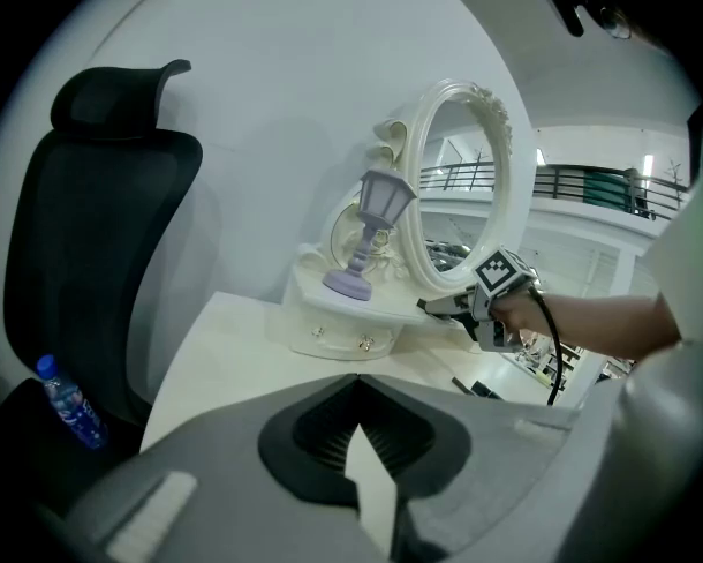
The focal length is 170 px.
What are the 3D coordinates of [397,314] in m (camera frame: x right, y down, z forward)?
(0.065, 0.047, 0.242)

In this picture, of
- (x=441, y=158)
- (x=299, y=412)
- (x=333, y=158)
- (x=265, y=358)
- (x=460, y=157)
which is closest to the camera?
(x=299, y=412)

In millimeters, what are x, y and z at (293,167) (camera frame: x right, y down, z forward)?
(-115, -225, 303)

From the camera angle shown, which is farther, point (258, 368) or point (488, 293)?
point (488, 293)

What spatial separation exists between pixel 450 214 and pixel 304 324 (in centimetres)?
389.1

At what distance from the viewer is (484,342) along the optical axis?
0.770 feet

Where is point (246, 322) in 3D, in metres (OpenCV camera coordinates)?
(-0.156, 0.059, 0.231)

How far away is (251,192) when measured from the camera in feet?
0.956

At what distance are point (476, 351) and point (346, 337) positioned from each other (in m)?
0.528

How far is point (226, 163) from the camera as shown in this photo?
0.253 metres

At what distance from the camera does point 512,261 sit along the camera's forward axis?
20.8 cm

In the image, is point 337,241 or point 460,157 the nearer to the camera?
point 337,241

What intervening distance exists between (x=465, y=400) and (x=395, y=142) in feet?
1.264

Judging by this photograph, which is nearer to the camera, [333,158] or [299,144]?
[299,144]

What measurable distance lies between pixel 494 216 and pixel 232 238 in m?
0.826

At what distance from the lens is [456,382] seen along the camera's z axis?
269 millimetres

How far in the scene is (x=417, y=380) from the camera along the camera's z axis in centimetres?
24.9

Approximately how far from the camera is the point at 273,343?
215 millimetres

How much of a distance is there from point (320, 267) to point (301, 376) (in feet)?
0.586

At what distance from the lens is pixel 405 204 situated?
22.2 centimetres

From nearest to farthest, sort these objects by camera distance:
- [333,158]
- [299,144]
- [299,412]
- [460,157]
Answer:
[299,412] → [299,144] → [333,158] → [460,157]

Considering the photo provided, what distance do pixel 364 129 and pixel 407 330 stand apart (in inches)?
19.58

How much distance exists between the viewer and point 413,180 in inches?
12.08
